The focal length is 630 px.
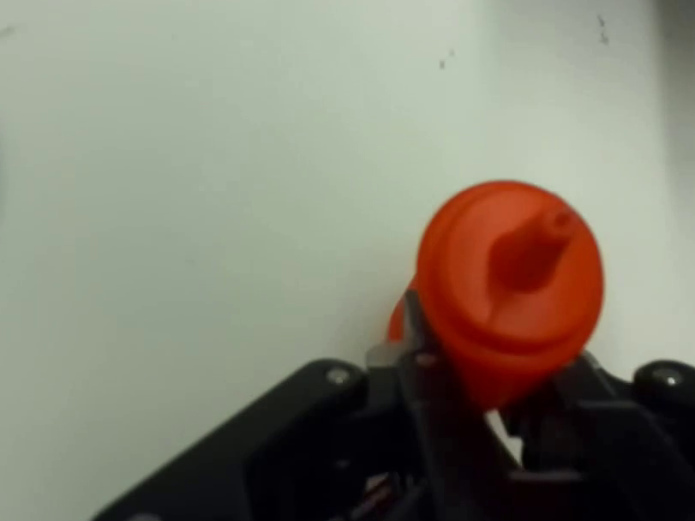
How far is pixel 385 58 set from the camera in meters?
0.208

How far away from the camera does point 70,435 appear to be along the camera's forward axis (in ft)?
0.638

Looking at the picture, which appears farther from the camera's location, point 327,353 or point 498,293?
point 327,353

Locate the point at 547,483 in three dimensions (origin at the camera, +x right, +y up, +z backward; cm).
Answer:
(3.0, -3.4, -9.7)

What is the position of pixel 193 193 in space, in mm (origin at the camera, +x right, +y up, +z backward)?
(-50, 22, -204)

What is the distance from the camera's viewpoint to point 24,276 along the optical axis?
0.203m

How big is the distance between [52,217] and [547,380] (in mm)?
164

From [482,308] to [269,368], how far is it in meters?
0.096

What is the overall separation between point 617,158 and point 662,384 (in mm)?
102

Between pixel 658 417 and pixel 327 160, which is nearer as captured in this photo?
pixel 658 417

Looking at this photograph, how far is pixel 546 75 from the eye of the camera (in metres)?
0.205

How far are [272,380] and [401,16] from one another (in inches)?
4.99

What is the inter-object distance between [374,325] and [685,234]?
99mm

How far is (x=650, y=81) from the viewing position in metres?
0.203

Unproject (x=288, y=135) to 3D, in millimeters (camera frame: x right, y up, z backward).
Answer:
(-19, 41, -206)

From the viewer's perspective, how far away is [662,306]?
0.191m

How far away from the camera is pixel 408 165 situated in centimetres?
20.2

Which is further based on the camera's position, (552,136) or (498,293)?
(552,136)

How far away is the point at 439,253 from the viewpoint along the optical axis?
12.0 centimetres

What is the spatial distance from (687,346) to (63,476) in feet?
0.632

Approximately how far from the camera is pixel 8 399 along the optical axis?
0.197m
